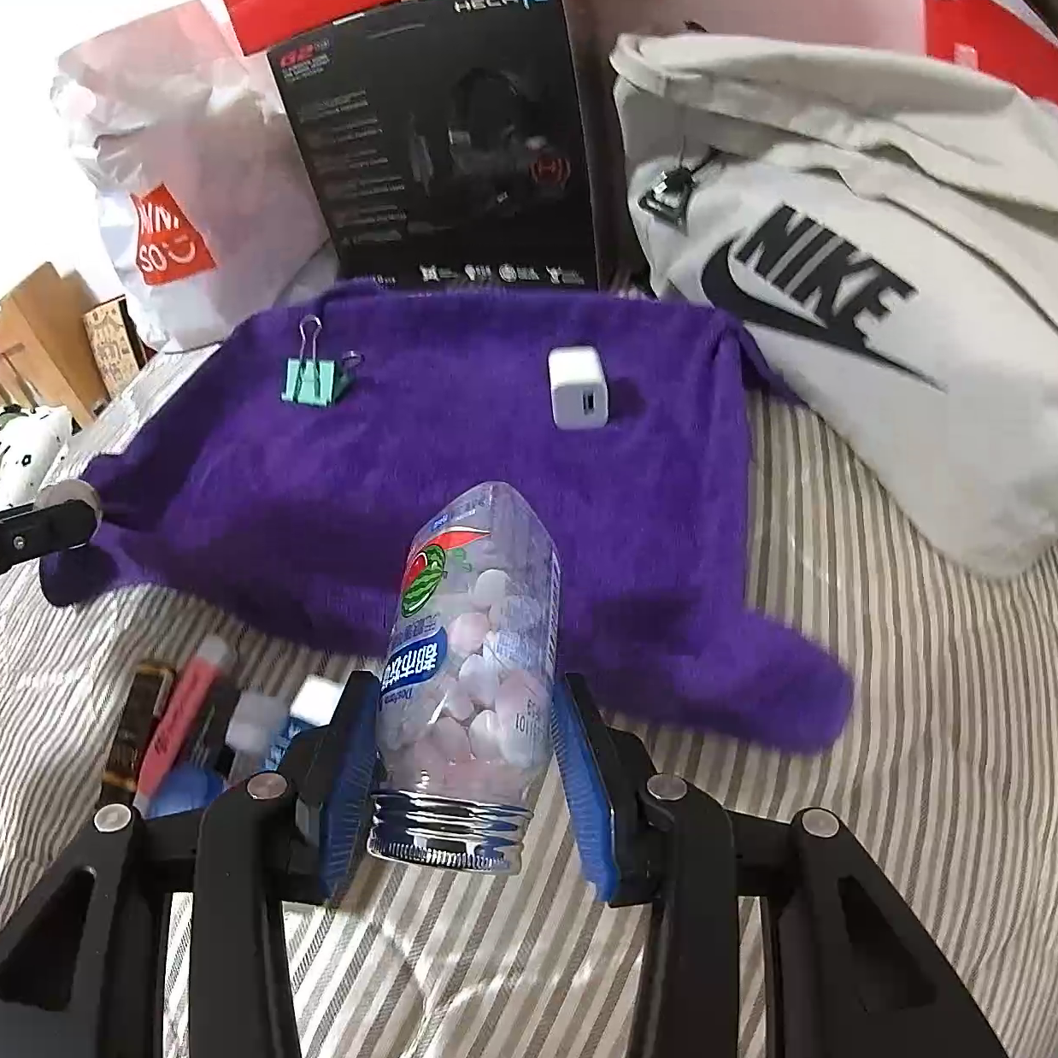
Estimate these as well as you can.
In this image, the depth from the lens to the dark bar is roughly 0.190 m.
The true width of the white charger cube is 0.027 m.
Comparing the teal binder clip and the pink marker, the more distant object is the teal binder clip.
